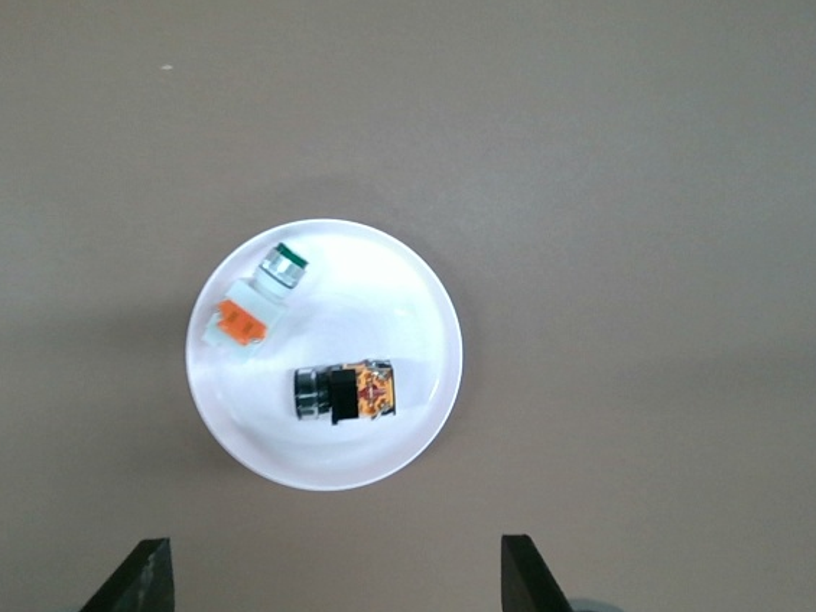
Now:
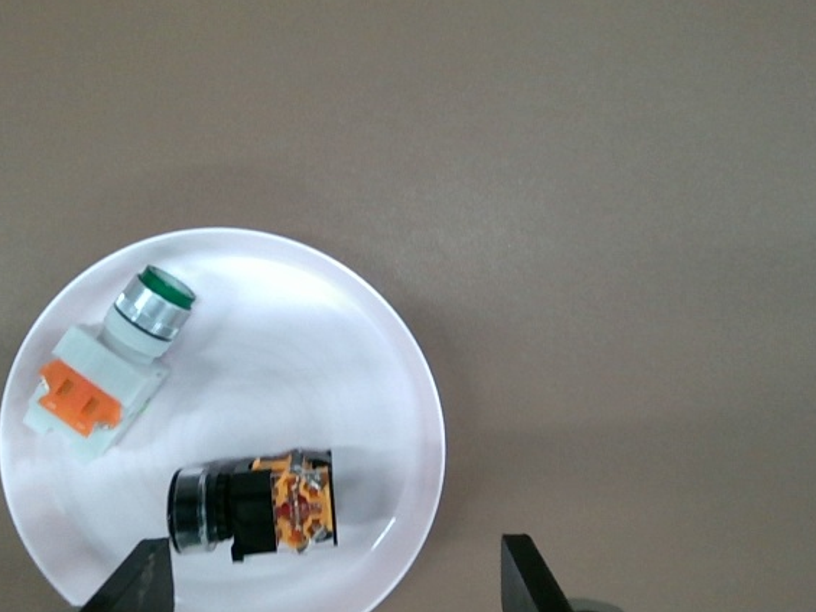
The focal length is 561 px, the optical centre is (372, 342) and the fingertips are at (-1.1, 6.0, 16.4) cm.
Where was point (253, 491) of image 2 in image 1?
[345, 381]
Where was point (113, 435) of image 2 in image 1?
[257, 347]
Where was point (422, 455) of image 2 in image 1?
[448, 364]
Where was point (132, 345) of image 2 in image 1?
[273, 291]
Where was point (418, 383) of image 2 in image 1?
[446, 320]
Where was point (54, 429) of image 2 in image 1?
[222, 343]
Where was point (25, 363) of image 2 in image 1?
[205, 301]
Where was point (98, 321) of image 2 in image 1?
[249, 275]
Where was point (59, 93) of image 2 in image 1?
[218, 130]
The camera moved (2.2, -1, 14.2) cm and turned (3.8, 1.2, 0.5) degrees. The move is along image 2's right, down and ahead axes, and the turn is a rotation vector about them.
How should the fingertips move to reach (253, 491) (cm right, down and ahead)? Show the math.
In image 1: (345, 381)
Lens distortion: small
Corrected for the turn = (345, 381) rotated by (-3.8, -1.2, -0.5) degrees = (333, 419)
Parallax in x = 333 - 253 = 80 px
Pixels from centre = 333 - 372 = -39 px
Depth = (focal length * move right - pixels from centre * move ahead) / parallax = (561 * 2.2 - (-39) * 14.2) / 80 = (1234.2 - (-553.8)) / 80 = 1788 / 80 = 22.4 cm
Right of the camera = (x - centre x) * depth / focal length = (253 - 372) * 22.4 / 561 = -4.8 cm
Down from the camera = (y - centre y) * depth / focal length = (491 - 342) * 22.4 / 561 = 5.9 cm
From the fingertips = (right, down, depth) - fingertips = (-4.8, 5.9, 22.4) - (-1.1, 6.0, 16.4) = (-3.7, -0.1, 6.0) cm
Would closing now pinch that exact spot? no
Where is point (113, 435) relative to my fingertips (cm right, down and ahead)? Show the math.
In image 1: (257, 347)
Lens distortion: small
Corrected for the turn = (257, 347) rotated by (-3.8, -1.2, -0.5) degrees = (245, 385)
Parallax in x = 245 - 113 = 132 px
Pixels from centre = 245 - 372 = -127 px
Depth = (focal length * move right - pixels from centre * move ahead) / parallax = (561 * 2.2 - (-127) * 14.2) / 132 = (1234.2 - (-1803.4)) / 132 = 3037.6 / 132 = 23.0 cm
Right of the camera = (x - centre x) * depth / focal length = (113 - 372) * 23.0 / 561 = -10.6 cm
Down from the camera = (y - centre y) * depth / focal length = (435 - 342) * 23.0 / 561 = 3.8 cm
From the fingertips = (right, down, depth) - fingertips = (-10.6, 3.8, 23.0) - (-1.1, 6.0, 16.4) = (-9.5, -2.2, 6.6) cm
Would closing now pinch that exact spot? no
